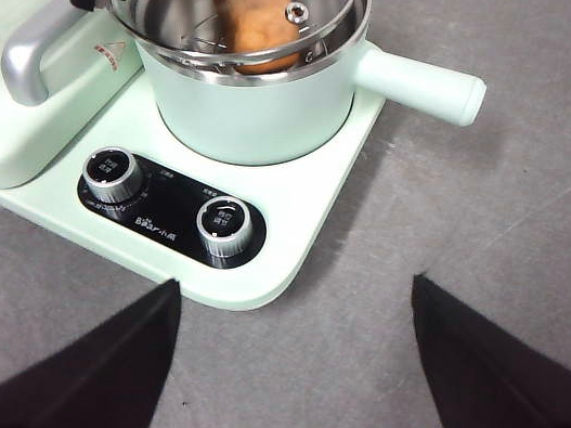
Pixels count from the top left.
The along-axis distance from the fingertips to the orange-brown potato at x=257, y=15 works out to 223 mm.
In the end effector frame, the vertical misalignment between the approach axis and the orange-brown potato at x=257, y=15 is 55 mm up.
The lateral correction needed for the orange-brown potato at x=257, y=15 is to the left.
